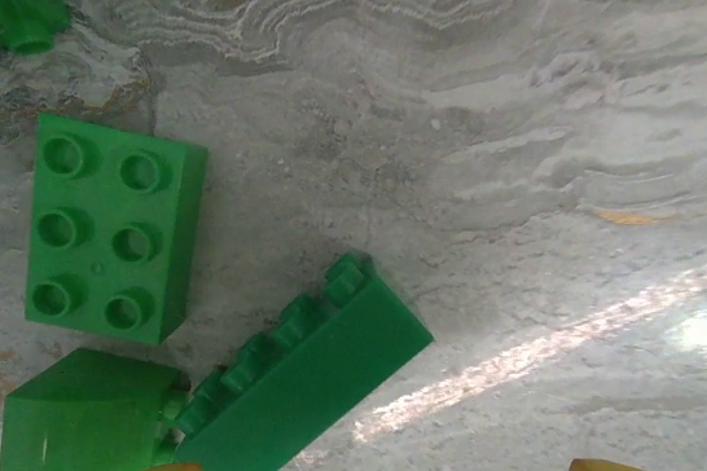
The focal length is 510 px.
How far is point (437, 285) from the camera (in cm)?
14.1
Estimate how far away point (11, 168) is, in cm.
12.8
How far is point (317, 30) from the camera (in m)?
0.124
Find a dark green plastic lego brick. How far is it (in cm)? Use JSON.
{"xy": [115, 193], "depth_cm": 11.3}
